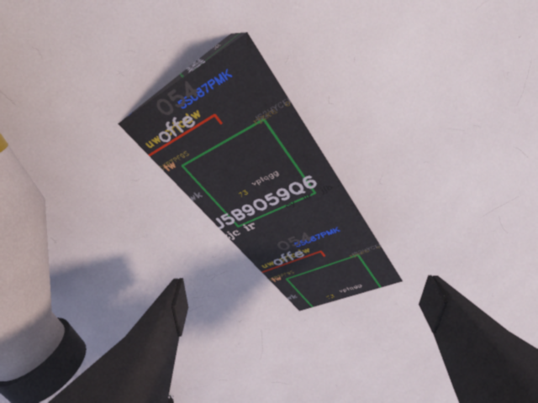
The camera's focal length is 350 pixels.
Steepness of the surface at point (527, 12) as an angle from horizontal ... 0°
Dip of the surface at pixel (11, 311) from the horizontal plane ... 49°
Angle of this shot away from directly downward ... 30°
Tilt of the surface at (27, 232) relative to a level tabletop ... 75°
